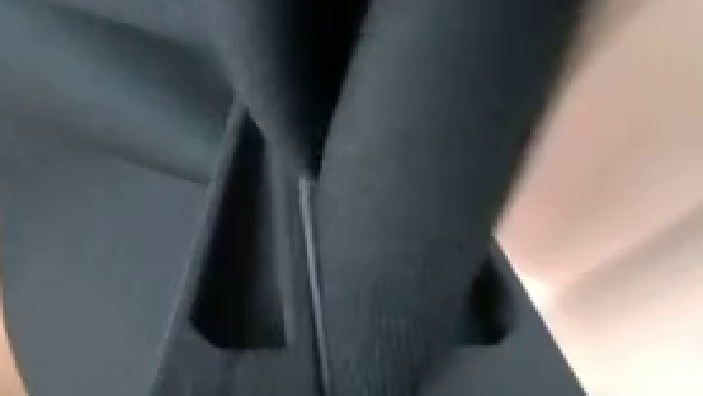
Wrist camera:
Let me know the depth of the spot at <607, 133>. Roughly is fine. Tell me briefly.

704 mm or so.

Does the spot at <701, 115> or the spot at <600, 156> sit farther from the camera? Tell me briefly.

I think the spot at <600, 156>.

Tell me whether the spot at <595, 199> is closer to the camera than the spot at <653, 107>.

Nope

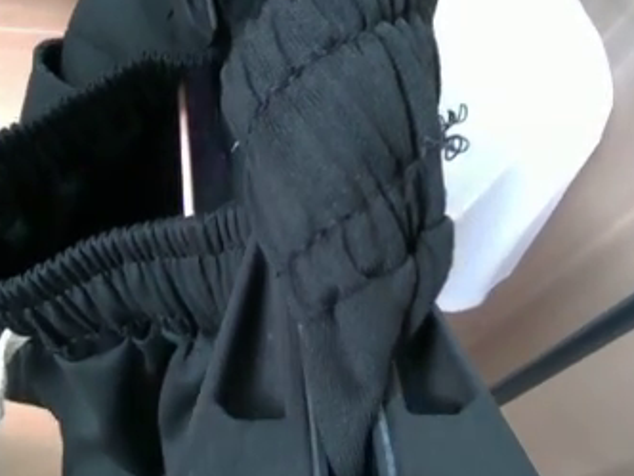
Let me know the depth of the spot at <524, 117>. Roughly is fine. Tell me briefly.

579 mm or so.

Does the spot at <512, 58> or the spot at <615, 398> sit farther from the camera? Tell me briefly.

I think the spot at <615, 398>.

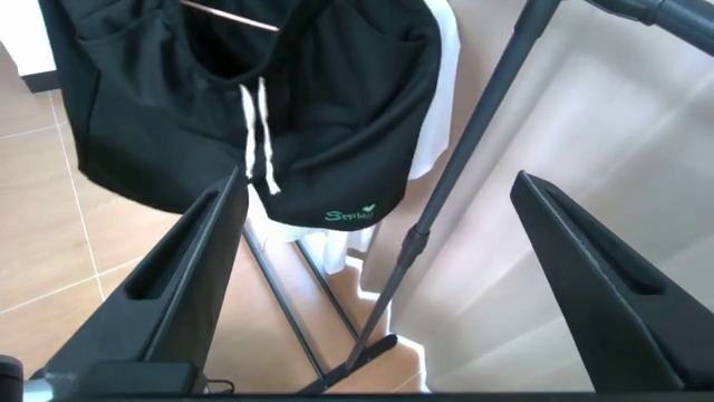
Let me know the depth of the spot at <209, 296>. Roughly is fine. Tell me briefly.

115 mm or so.

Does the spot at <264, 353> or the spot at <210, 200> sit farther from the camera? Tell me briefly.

I think the spot at <264, 353>.

